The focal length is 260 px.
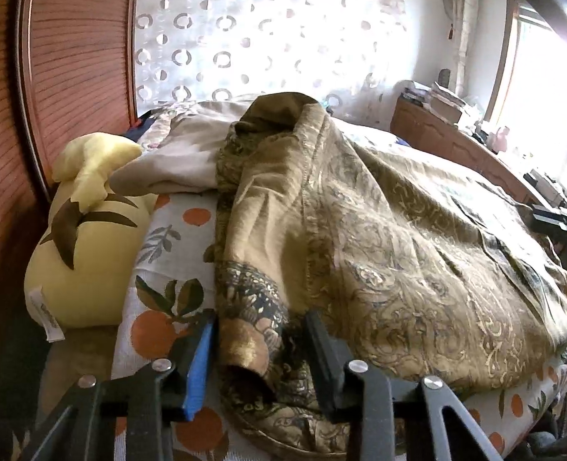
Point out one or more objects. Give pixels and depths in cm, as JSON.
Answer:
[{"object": "orange-print bedsheet", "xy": [167, 275], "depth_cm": 13.1}, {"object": "beige cloth", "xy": [179, 167], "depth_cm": 17.9}, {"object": "gold paisley garment", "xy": [391, 242], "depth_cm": 14.9}, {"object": "yellow plush toy", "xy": [83, 259], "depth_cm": 22.1}]

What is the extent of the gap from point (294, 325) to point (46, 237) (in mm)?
347

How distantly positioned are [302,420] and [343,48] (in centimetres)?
220.3

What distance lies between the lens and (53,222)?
0.227 m

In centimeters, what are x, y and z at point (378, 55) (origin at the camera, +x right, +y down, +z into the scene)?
(80.1, -143.4, 164.6)

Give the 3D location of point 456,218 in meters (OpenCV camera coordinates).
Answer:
(0.177, -0.017, 0.221)

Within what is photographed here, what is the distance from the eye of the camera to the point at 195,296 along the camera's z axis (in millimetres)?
126

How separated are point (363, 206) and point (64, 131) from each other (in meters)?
0.731

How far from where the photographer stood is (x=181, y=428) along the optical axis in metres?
0.075

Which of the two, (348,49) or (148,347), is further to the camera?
(348,49)

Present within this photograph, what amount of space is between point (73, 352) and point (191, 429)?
10.04 inches

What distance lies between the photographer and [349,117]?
6.593 ft

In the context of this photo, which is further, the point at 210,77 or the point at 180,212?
the point at 210,77

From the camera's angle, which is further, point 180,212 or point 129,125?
point 129,125

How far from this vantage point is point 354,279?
0.404 feet

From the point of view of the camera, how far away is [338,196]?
166mm

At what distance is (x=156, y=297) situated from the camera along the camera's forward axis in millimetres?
120

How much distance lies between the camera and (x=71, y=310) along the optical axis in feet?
0.685
